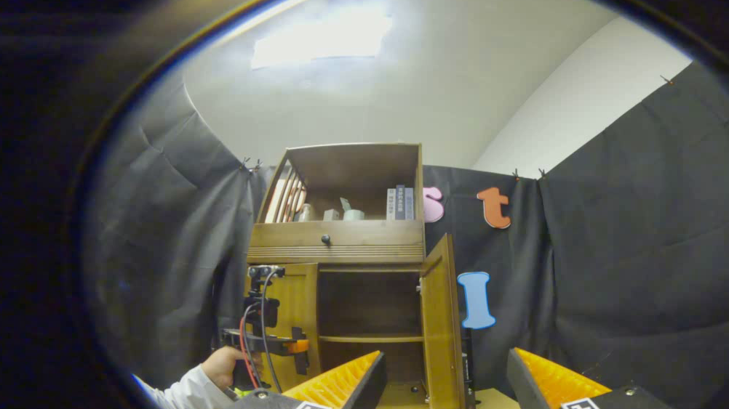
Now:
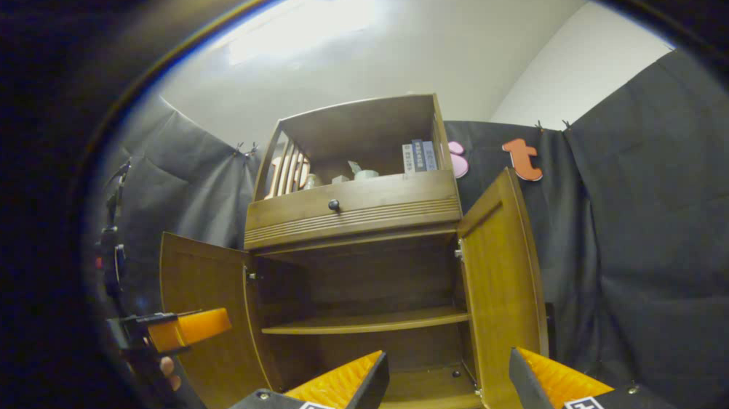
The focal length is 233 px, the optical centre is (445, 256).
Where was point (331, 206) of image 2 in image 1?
[323, 240]
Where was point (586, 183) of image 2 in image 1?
[550, 230]
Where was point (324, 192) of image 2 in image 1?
[318, 227]
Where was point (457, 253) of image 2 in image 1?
[418, 288]
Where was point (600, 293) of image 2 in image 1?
[555, 330]
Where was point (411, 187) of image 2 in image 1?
[388, 232]
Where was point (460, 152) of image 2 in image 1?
[439, 198]
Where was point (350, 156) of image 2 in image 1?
[342, 190]
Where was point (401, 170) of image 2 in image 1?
[383, 212]
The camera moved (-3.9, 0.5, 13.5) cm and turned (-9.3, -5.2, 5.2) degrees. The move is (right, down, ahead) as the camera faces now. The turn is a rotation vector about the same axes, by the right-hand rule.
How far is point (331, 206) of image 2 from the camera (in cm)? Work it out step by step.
Same point in image 1: (323, 240)
Lens distortion: too large to triangulate
Estimated depth ≈ 45.6 cm
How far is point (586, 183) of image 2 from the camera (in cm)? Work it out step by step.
Same point in image 1: (550, 230)
Lens distortion: too large to triangulate
Estimated depth ≈ 97.3 cm
